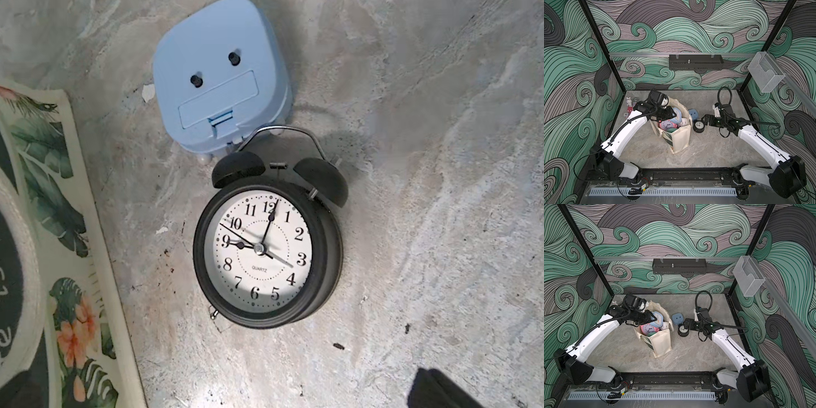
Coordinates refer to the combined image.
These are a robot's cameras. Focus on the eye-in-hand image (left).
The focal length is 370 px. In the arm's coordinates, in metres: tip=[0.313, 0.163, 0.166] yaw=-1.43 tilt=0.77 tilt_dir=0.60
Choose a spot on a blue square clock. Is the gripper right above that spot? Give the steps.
Blue square clock: at (223, 79)
Going straight down, the gripper lands at: (322, 315)
Error right in the image ≈ -0.052 m
Error up in the image ≈ 0.144 m
Image right, in the arm's axes = (cos(yaw), sin(yaw)) = (cos(-1.43), sin(-1.43)) = (0.140, -0.990)
Image up, in the arm's axes = (-sin(yaw), cos(yaw)) = (0.990, 0.140)
Move = error right × image right + error up × image up = -0.052 × (0.140, -0.990) + 0.144 × (0.990, 0.140) = (0.135, 0.072) m
Goal = tip + move = (0.313, 0.163) + (0.135, 0.072) = (0.448, 0.235) m
Length of the move = √(0.135² + 0.072²) = 0.153 m
Lined up (within 0.02 m)? 0.153 ≥ 0.02, so no
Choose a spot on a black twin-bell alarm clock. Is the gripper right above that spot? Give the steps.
Black twin-bell alarm clock: at (266, 248)
Going straight down, the gripper lands at: (322, 315)
Error right in the image ≈ -0.026 m
Error up in the image ≈ 0.039 m
Image right, in the arm's axes = (cos(yaw), sin(yaw)) = (cos(-1.43), sin(-1.43)) = (0.140, -0.990)
Image up, in the arm's axes = (-sin(yaw), cos(yaw)) = (0.990, 0.140)
Move = error right × image right + error up × image up = -0.026 × (0.140, -0.990) + 0.039 × (0.990, 0.140) = (0.035, 0.031) m
Goal = tip + move = (0.313, 0.163) + (0.035, 0.031) = (0.348, 0.194) m
Length of the move = √(0.035² + 0.031²) = 0.047 m
Lined up (within 0.02 m)? 0.047 ≥ 0.02, so no
